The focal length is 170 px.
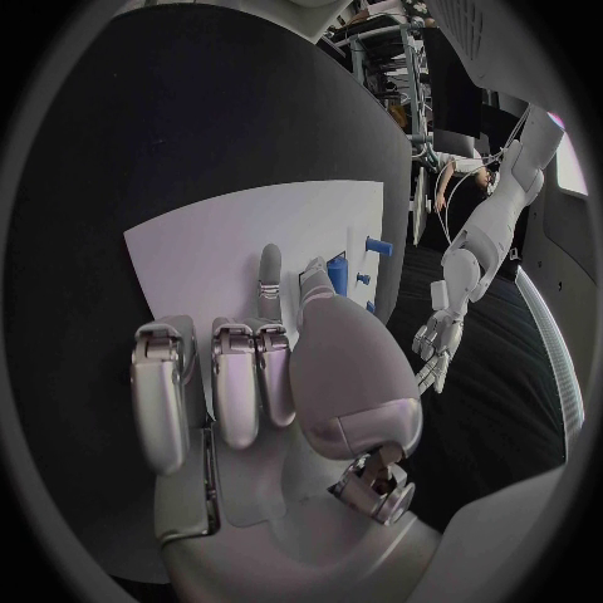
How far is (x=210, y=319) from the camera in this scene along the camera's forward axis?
113mm

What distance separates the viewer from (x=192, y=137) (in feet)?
0.243

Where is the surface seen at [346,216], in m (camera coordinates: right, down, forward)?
(0.065, -0.091, 0.209)

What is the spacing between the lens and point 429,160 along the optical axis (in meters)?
0.927

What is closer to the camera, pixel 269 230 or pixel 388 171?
pixel 269 230

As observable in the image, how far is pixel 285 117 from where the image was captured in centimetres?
11.5

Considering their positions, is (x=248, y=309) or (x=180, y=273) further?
(x=248, y=309)

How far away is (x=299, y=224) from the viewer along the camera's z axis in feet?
0.509

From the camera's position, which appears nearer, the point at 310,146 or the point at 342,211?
the point at 310,146

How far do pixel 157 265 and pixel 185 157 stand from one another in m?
0.055

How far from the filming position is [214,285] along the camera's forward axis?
110 millimetres

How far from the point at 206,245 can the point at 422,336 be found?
0.428 metres

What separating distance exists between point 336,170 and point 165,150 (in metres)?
0.179

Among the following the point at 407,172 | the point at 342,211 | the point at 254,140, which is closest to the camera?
the point at 254,140

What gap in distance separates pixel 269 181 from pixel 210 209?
53mm

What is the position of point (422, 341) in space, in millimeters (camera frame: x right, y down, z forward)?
(287, 72, 322)

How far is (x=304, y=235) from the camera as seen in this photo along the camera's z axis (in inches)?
6.43

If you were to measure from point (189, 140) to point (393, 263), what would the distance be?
1.978ft

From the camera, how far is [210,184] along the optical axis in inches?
3.61

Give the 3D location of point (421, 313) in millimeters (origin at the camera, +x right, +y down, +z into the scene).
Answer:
(1003, 76, 1154)

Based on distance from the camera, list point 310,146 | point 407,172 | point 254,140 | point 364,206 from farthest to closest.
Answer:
point 407,172, point 364,206, point 310,146, point 254,140

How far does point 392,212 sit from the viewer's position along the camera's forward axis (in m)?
0.389

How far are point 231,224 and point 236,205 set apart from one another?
0.011 m
